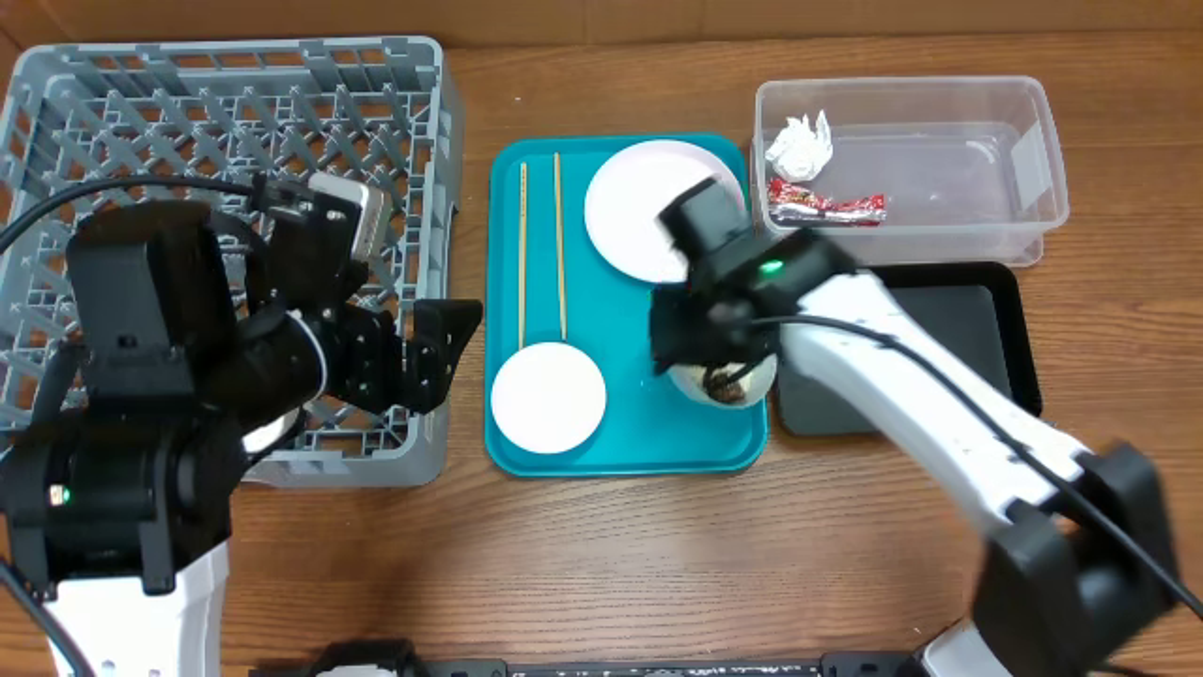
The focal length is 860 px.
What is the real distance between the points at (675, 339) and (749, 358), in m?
0.069
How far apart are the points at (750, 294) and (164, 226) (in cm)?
35.5
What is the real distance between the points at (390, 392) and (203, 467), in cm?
14.6
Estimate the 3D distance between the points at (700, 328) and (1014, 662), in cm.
32.5
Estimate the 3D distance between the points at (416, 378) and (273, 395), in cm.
8.4
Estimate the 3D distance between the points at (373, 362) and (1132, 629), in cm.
43.2
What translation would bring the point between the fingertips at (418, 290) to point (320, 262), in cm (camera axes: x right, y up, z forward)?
-6.0, 1.7, -2.2
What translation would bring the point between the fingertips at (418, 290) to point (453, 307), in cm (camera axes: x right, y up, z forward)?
3.6, -1.4, -6.8
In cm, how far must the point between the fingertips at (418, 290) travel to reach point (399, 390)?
9.7
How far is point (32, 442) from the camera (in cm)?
35.1
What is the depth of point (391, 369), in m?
0.515
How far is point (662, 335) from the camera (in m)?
0.716
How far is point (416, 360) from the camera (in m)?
0.498
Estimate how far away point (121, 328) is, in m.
0.379
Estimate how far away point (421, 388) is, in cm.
50.5
